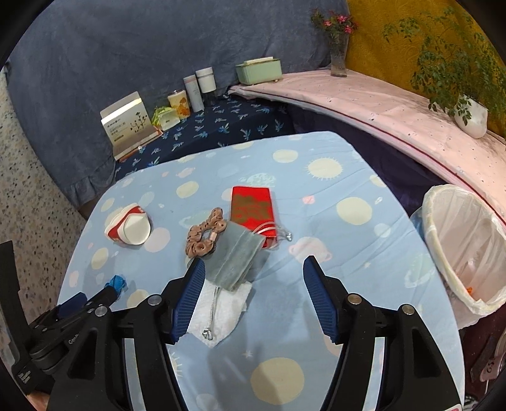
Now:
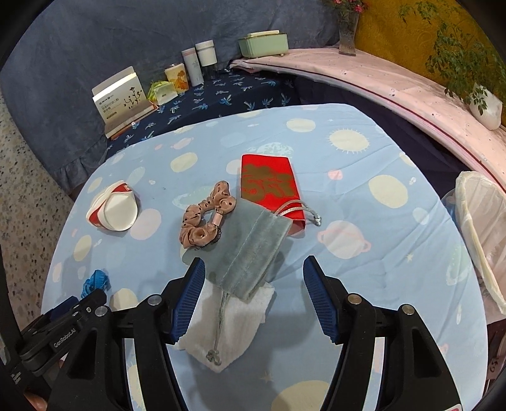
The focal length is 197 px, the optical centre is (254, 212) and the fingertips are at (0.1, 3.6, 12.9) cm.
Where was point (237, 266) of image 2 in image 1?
[225, 268]
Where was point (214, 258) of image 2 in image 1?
[210, 264]
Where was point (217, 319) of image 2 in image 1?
[211, 306]
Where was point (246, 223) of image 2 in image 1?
[233, 239]
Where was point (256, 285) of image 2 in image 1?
[238, 281]
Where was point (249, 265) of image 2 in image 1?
[233, 267]
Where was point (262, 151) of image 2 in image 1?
[250, 181]
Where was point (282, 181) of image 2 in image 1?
[262, 207]
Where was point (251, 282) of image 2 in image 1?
[234, 278]
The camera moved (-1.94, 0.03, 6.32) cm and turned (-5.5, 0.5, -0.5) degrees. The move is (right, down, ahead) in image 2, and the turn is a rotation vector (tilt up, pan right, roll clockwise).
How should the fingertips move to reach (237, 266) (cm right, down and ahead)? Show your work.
Same point in image 1: (225, 268)
Lens distortion: small
Without the rotation = (225, 268) rotated by (5.5, -0.5, 0.5) degrees = (224, 248)
Parallax in y = 248 − 266 = -18 px
Pixels from centre = 248 − 212 = 36 px
Depth = (focal length × move down − pixels from centre × move ahead) / parallax = (197 × 0.03 − 36 × 6.32) / (-18) = (5.91 − 227.52) / (-18) = -221.61 / (-18) = 12.3 cm
Right of the camera = (x − centre x) × depth / focal length = (237 − 254) × 12.3 / 197 = -1.1 cm
Down from the camera = (y − centre y) × depth / focal length = (266 − 212) × 12.3 / 197 = 3.4 cm
Offset = (right, down, depth) − fingertips = (-1.1, 3.4, 12.3) − (0.1, 3.6, 12.9) = (-1.2, -0.2, -0.6) cm
Would closing now pinch that exact spot? yes
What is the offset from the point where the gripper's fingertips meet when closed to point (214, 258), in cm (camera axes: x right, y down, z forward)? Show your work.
Same point in image 1: (210, 264)
Lens distortion: too large to triangulate
Depth ≈ 15.5 cm
Right of the camera ≈ -3.3 cm
Down from the camera ≈ 3.8 cm
Offset = (right, down, depth) − fingertips = (-3.3, 3.8, 15.5) − (0.1, 3.6, 12.9) = (-3.4, 0.2, 2.6) cm
Would closing now pinch that exact spot? no
